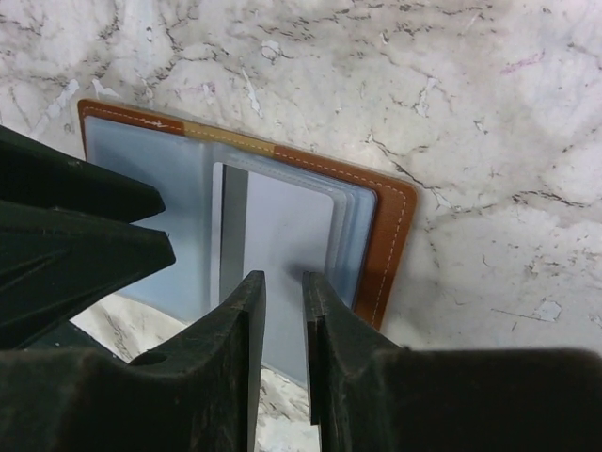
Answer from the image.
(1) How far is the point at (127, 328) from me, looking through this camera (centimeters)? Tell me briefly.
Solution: From the viewpoint of this photo, the point at (127, 328) is 26 cm away.
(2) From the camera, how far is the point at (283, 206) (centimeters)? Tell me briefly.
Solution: The estimated depth of the point at (283, 206) from the camera is 15 cm.
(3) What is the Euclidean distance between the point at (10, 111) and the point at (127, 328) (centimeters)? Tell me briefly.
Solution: Measured point to point, the point at (10, 111) and the point at (127, 328) are 15 cm apart.
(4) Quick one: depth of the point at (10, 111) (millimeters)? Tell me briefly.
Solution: The distance between the lens and the point at (10, 111) is 242 mm.
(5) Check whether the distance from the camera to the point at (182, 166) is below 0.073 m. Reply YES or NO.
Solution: NO
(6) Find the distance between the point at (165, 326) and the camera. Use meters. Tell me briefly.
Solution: The range from the camera to the point at (165, 326) is 0.24 m.
